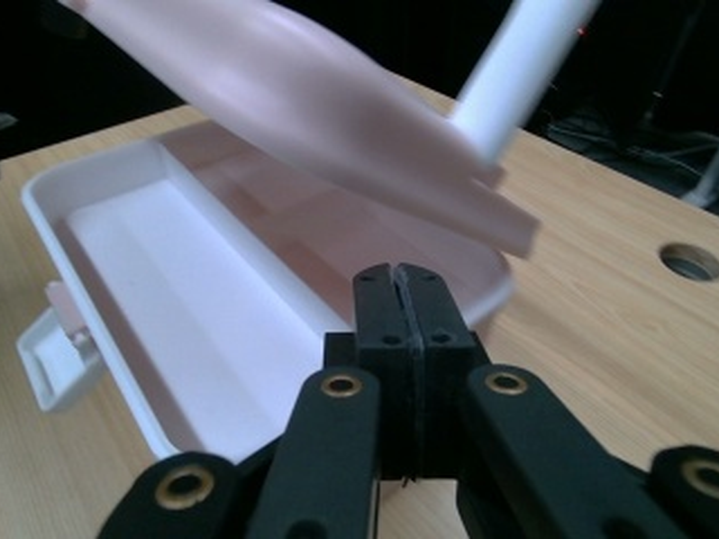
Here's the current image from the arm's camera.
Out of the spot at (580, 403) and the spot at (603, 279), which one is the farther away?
the spot at (603, 279)
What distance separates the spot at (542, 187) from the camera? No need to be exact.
49 cm
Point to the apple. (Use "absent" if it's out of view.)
absent
